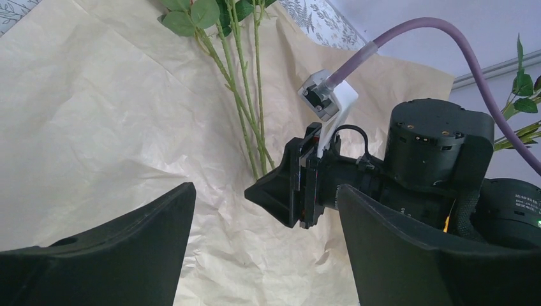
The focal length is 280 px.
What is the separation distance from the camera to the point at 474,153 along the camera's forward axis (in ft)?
0.609

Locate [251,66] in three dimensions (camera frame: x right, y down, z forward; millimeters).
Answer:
(-31, -138, 421)

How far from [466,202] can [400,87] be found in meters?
0.289

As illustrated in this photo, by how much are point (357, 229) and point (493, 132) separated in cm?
14.4

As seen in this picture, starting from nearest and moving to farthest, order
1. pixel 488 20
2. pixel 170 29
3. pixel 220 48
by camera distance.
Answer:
pixel 170 29, pixel 220 48, pixel 488 20

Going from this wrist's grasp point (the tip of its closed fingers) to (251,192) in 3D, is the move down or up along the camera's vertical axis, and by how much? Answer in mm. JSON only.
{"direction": "down", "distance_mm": 26}

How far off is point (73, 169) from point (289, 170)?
7.90 inches

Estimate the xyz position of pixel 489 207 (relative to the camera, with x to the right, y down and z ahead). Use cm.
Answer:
(17.0, 4.0, 21.1)

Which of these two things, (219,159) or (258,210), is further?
(258,210)

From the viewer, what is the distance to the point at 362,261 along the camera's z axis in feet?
0.370

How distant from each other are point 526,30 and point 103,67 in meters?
0.940

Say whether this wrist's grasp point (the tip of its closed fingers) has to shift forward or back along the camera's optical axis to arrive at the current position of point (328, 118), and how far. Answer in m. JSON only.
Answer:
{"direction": "forward", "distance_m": 0.096}

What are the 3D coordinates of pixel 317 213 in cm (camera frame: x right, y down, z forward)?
(4.7, 5.9, 28.3)

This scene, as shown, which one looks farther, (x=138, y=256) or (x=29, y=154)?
(x=29, y=154)

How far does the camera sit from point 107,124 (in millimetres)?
274

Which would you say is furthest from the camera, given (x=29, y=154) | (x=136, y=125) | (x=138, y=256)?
(x=136, y=125)

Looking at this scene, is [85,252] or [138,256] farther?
[138,256]

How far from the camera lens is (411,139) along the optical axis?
0.633 feet

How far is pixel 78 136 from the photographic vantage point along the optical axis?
255mm

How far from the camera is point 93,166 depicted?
0.258m

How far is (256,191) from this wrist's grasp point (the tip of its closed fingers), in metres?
0.177

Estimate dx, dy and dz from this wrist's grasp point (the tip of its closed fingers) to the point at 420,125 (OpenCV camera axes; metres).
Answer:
(0.108, -0.041, 0.044)

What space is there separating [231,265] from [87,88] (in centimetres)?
24.8

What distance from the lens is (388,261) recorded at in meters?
0.088

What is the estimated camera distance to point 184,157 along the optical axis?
1.059ft

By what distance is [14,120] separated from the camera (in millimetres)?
227

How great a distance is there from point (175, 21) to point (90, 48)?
0.105 m
